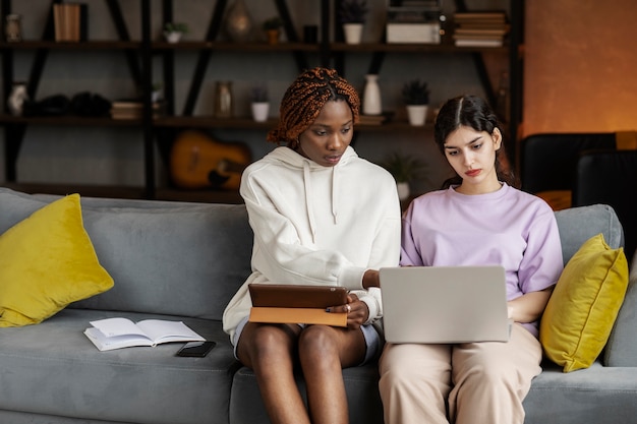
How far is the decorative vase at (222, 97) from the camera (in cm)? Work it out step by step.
Edge pixels: (223, 81), (223, 117)
True span ≈ 21.5 cm
Span in pixels = 117 − 81 = 36 px
Focal length ≈ 1020 px
Distance from the camera = focal length × true span ÷ span in pixels = 1020 × 21.5 ÷ 36 = 609.2 cm
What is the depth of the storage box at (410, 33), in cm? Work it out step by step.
Edge pixels: (386, 33), (439, 33)
True span ≈ 29.8 cm
Span in pixels = 439 − 386 = 53 px
Distance from the camera = focal length × true span ÷ span in pixels = 1020 × 29.8 ÷ 53 = 573.5 cm
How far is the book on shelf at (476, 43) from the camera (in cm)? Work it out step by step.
Edge pixels: (454, 42), (502, 43)
True span ≈ 26.4 cm
Span in pixels = √((502 − 454)² + (43 − 42)²) = 48 px
Distance from the camera = focal length × true span ÷ span in pixels = 1020 × 26.4 ÷ 48 = 561.0 cm
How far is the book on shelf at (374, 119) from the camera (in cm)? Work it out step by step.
Edge pixels: (358, 120), (394, 117)
True span ≈ 20.2 cm
Span in pixels = √((394 − 358)² + (120 − 117)²) = 36 px
Distance from the camera = focal length × true span ÷ span in pixels = 1020 × 20.2 ÷ 36 = 572.3 cm
